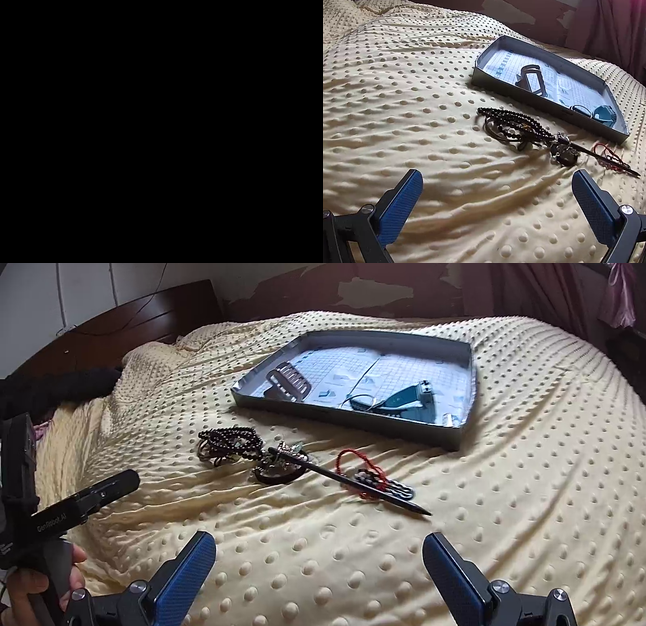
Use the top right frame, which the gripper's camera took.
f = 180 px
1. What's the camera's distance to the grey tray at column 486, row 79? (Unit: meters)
0.296
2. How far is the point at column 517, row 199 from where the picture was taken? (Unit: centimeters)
16.9
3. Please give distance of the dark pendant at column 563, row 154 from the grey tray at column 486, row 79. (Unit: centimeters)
17.6
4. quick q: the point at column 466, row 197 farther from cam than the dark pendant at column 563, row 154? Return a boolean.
false
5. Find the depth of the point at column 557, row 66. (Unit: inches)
18.0
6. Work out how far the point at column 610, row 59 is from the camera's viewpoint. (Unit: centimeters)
95.6
